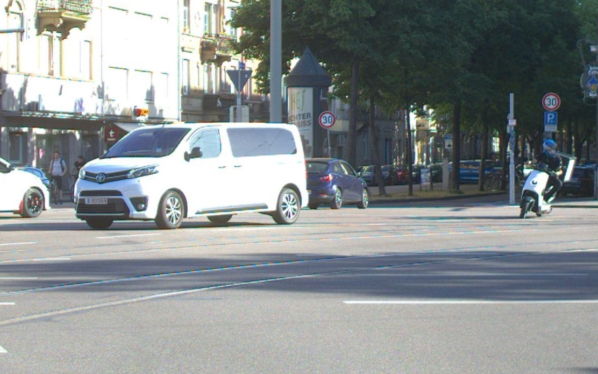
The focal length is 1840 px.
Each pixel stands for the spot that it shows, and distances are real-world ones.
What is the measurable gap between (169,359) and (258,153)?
20770mm

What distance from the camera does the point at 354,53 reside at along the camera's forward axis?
70518mm

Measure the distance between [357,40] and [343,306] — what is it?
51448 mm

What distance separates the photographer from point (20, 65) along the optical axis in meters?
76.7

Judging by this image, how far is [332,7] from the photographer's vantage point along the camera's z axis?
6721 centimetres

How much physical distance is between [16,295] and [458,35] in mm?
53031

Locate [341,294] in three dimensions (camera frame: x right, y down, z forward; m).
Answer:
(0.41, 1.03, 17.84)

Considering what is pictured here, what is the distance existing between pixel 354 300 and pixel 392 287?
5.41 feet

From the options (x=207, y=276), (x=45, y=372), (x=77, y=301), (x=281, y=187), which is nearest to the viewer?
(x=45, y=372)

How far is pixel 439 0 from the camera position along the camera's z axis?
69.2 metres

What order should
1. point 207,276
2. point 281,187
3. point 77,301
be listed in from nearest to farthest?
1. point 77,301
2. point 207,276
3. point 281,187

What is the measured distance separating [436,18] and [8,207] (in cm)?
3337

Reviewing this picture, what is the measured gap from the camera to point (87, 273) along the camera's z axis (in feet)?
66.7

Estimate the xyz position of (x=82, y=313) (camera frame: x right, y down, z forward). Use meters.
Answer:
(-1.86, 1.08, 15.81)

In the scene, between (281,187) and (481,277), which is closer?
(481,277)

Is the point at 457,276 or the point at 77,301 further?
the point at 457,276

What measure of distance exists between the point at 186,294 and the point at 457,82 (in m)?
62.7

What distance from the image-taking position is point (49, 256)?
23.6 metres

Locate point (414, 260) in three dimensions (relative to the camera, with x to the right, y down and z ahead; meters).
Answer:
(1.44, 0.91, 22.92)

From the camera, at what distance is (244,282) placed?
1900cm

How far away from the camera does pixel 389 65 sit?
243ft

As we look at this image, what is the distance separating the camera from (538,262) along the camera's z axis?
888 inches
